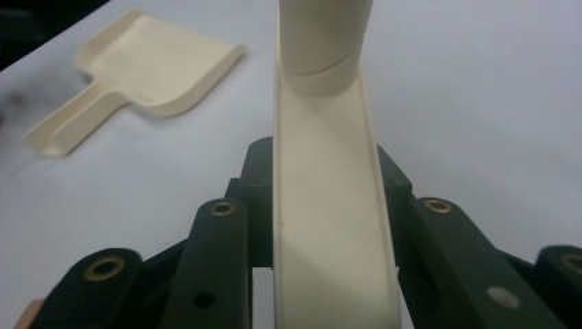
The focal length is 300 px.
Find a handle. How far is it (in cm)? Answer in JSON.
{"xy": [55, 136], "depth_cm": 24.4}
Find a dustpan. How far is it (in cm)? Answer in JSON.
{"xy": [154, 65], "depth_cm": 30.1}
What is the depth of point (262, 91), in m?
0.25
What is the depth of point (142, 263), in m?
0.06
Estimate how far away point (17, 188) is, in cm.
25.0
